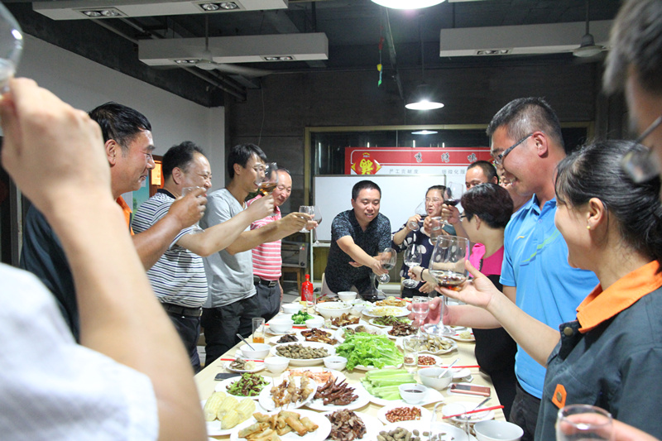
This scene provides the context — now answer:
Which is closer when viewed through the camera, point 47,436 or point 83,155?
point 47,436

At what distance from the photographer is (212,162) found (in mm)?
8742

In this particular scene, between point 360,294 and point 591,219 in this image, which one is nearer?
point 591,219

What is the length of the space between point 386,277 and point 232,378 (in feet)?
6.10

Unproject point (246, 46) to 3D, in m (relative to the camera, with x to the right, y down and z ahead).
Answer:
(-1.13, -2.31, 5.91)

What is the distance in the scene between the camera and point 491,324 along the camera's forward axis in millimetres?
2252

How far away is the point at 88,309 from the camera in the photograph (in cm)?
46

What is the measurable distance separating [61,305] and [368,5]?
6184 mm

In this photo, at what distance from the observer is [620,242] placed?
117 centimetres

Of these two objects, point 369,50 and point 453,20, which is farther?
point 369,50

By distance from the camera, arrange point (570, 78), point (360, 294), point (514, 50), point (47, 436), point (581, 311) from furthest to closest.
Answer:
point (570, 78) > point (514, 50) > point (360, 294) > point (581, 311) > point (47, 436)

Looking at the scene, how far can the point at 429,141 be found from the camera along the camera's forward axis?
8156 millimetres

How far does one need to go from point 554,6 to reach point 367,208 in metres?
4.44

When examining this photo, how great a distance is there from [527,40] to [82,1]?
502cm

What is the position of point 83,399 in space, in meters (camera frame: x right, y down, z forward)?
(-0.20, 0.15, 0.36)

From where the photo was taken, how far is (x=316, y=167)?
8.55m

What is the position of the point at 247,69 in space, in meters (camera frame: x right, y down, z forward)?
(-1.29, -2.34, 6.93)

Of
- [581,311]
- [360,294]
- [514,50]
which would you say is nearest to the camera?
[581,311]

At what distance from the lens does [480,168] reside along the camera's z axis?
4.42 metres

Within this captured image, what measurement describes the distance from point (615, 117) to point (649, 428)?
25.8 ft

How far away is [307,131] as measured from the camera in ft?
27.8

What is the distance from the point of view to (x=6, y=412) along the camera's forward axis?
0.34 metres

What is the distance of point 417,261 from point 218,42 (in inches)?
175
